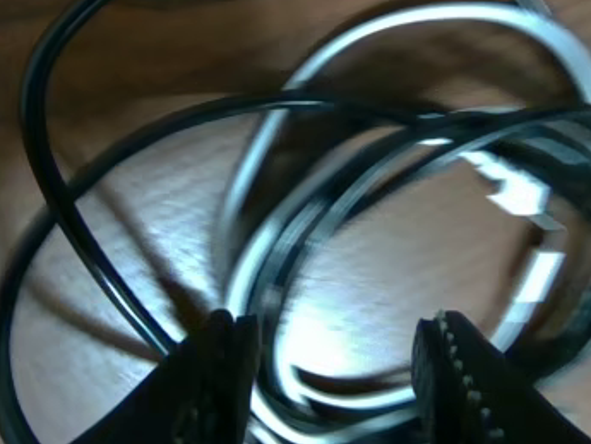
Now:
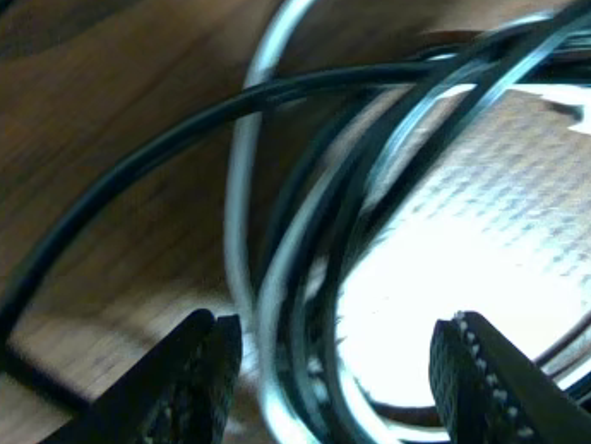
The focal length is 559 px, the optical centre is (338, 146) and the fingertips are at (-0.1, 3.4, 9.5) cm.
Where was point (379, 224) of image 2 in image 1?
[341, 224]
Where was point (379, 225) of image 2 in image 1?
[341, 224]
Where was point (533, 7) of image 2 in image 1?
[494, 103]
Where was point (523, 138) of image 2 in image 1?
[453, 193]
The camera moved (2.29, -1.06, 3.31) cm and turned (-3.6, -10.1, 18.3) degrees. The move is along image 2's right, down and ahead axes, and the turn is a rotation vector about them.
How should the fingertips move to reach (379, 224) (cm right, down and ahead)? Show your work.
Match in image 1: (341, 224)
Lens distortion: small
With the camera's turn undone = (341, 224) rotated by (3.6, 10.1, -18.3) degrees = (458, 169)
Shift in x = 458 - 379 = 79 px
Pixels from centre = 458 - 338 = 120 px
Depth = (focal length × move right - pixels from centre × move ahead) / shift = (559 × 2.29 - 120 × 3.31) / 79 = (1280.11 - 397.2) / 79 = 882.91 / 79 = 11.2 cm
Right of the camera = (x - centre x) × depth / focal length = (379 - 338) × 11.2 / 559 = 0.8 cm
Down from the camera = (y - centre y) × depth / focal length = (224 - 146) × 11.2 / 559 = 1.6 cm
Offset = (right, down, depth) - fingertips = (0.8, 1.6, 11.2) - (-0.1, 3.4, 9.5) = (0.9, -1.8, 1.7) cm
If I closed now, would that point be between the fingertips? no
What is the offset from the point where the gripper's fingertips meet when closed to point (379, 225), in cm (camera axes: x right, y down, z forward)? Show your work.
Match in image 1: (341, 224)
Lens distortion: small
With the camera's turn undone = (341, 224) rotated by (3.6, 10.1, -18.3) degrees = (458, 169)
Shift in x = 458 - 379 = 79 px
Pixels from centre = 458 - 338 = 120 px
Depth = (focal length × move right - pixels from centre × move ahead) / shift = (559 × 2.29 - 120 × 3.31) / 79 = (1280.11 - 397.2) / 79 = 882.91 / 79 = 11.2 cm
Right of the camera = (x - centre x) × depth / focal length = (379 - 338) × 11.2 / 559 = 0.8 cm
Down from the camera = (y - centre y) × depth / focal length = (225 - 146) × 11.2 / 559 = 1.6 cm
Offset = (right, down, depth) - fingertips = (0.8, 1.6, 11.2) - (-0.1, 3.4, 9.5) = (0.9, -1.8, 1.7) cm
If I closed now, would that point be between the fingertips? no
